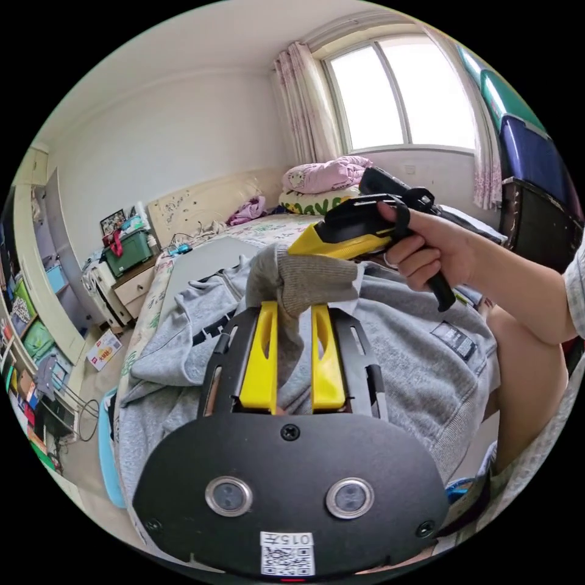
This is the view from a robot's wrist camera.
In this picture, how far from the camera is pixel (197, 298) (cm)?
49.7 cm
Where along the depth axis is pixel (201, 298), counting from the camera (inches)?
19.6 in
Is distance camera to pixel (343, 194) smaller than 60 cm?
no
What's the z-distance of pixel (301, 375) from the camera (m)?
0.238 m
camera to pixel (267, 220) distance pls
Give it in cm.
167.8 cm
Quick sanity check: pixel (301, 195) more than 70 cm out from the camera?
yes
